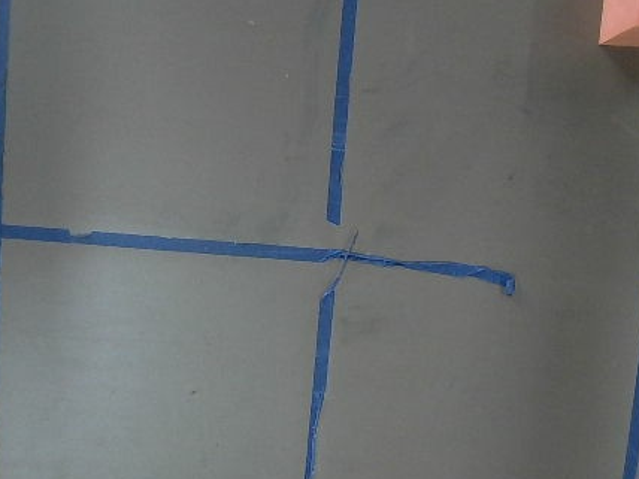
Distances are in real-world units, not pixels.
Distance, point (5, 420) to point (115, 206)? The 3D distance between point (5, 420) and point (115, 206) comes to 18.2 centimetres.
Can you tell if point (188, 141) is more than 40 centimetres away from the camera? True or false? True
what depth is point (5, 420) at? The distance from the camera to point (5, 420) is 51.6 centimetres.
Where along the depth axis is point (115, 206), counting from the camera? The camera sees point (115, 206) at a depth of 50.2 centimetres.
